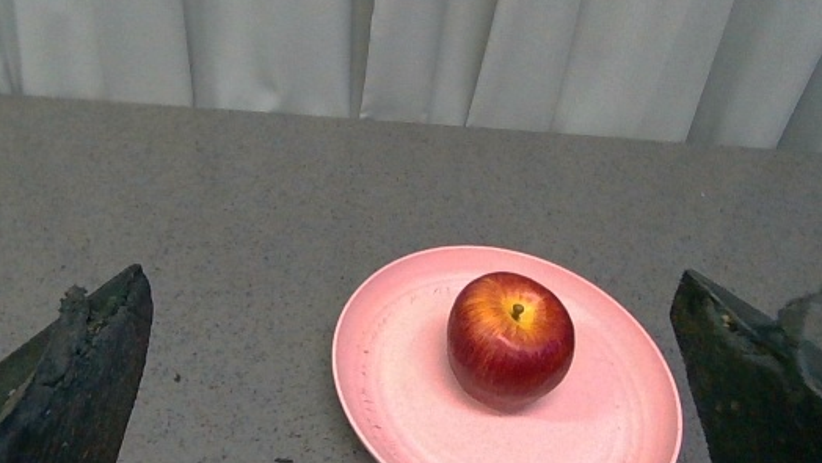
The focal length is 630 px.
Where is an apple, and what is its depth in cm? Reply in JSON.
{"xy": [512, 341], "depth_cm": 37.4}
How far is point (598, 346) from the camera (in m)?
0.452
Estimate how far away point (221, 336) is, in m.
0.453
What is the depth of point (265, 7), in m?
0.682
